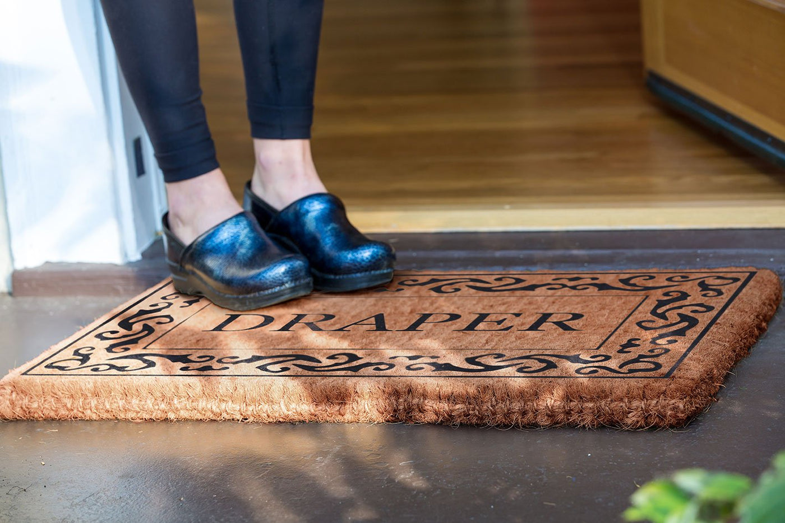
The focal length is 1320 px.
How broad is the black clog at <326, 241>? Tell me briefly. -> Close to 0.10 metres.
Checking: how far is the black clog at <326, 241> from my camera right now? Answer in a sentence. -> I'd say 1.55 metres.
